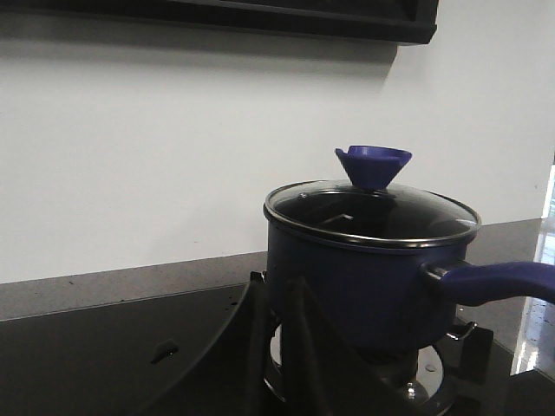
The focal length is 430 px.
Compare point x=377, y=294 with point x=28, y=376: which one is closer to the camera? -> Point x=377, y=294.
Please tell me the depth of point x=533, y=101 as seen from the camera. -> 74.9cm.
how far apart point x=377, y=294 and point x=28, y=376 -> 29.9cm.
